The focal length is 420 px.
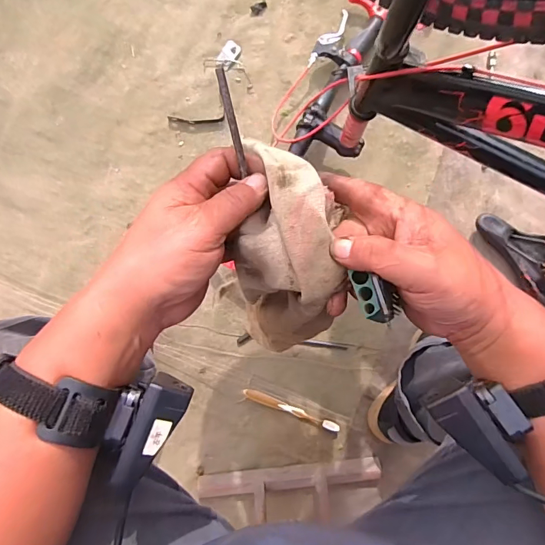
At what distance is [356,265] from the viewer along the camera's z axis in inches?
10.56

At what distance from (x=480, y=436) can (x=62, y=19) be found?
2.973ft

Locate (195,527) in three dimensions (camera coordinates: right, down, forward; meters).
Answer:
(-0.071, 0.233, 0.387)

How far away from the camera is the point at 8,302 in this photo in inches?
29.42

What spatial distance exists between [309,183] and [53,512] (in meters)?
0.25

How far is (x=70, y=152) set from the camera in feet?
2.48

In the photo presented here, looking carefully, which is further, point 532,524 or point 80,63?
point 80,63

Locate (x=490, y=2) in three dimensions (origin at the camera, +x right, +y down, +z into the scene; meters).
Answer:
(0.184, -0.228, 0.357)

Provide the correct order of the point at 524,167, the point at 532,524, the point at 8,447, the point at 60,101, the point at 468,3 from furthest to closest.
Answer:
the point at 60,101, the point at 524,167, the point at 468,3, the point at 532,524, the point at 8,447

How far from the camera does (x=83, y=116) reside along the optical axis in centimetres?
75.6

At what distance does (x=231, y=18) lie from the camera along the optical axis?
30.88 inches

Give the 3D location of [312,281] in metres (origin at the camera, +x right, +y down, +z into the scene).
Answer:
(0.027, 0.006, 0.282)

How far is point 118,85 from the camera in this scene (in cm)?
76.0

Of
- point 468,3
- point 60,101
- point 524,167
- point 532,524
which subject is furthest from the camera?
point 60,101

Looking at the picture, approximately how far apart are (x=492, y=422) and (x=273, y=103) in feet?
2.24

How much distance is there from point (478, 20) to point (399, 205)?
0.714 ft

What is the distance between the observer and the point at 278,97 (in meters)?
0.79

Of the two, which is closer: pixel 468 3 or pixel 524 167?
pixel 468 3

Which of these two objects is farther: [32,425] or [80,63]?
[80,63]

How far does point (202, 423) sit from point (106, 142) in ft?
1.76

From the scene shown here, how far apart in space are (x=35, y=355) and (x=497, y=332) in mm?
286

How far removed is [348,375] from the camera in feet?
2.55

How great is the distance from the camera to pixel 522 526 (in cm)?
32.6
